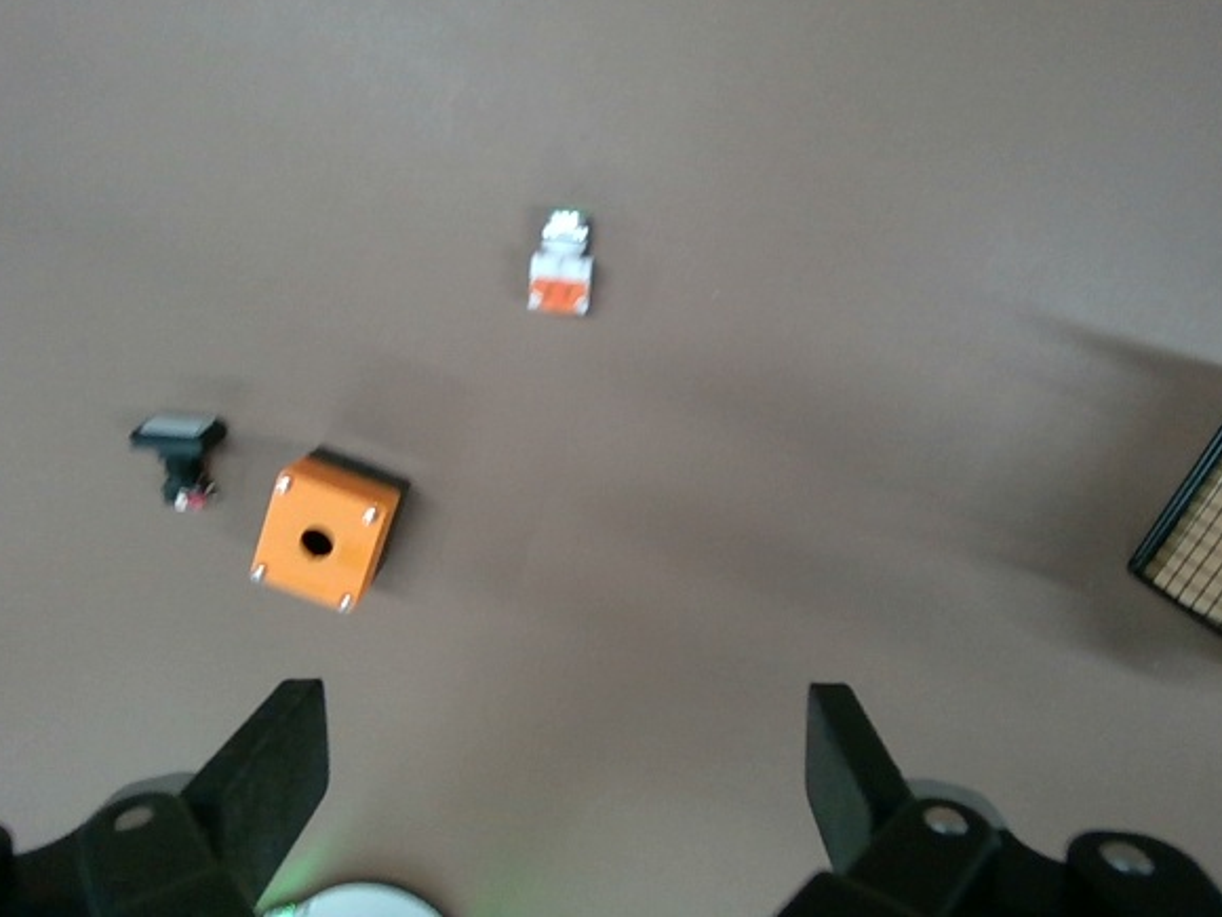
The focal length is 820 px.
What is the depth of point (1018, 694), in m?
0.60
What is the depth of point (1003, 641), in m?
0.59
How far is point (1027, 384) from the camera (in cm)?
55.0
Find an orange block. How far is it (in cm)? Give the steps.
Position in the image: (331, 504)
Endpoints: (271, 508), (384, 549)
Apparent size = sqrt((384 - 271)^2 + (549 - 508)^2) = 120 px
True size: about 7.5 cm
Distance = focal length * true size / apparent size = 820 * 7.5 / 120 = 51.2 cm
